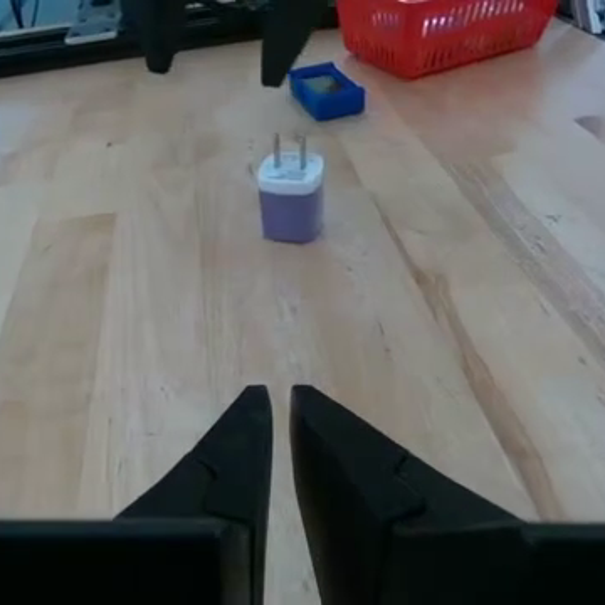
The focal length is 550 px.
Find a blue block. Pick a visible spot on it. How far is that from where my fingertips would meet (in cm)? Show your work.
Where the fingertips would meet: at (275, 403), depth ≈ 11.0 cm
Blue block: at (330, 94), depth ≈ 36.3 cm
Ahead = object depth − fingertip depth = 36.3 − 11.0 = 25.3 cm
Right of the fingertips ≈ 6.0 cm
Down from the fingertips ≈ -16.2 cm
Straight-line distance = √(ahead² + right² + down²) = √(25.3² + 6.0² + (-16.2)²) = 30.6 cm
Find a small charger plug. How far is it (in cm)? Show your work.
Location: (293, 168)
Opposite edges: (288, 241), (291, 151)
Size in the image = √((291 − 288)² + (241 − 151)²) = 90 px
Physical size ≈ 4.3 cm
Distance from the camera = focal length × physical size / size in the image = 550 × 4.3 / 90 = 26.3 cm
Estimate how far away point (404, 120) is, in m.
0.36
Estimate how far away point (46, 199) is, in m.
0.34
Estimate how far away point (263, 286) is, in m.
0.25
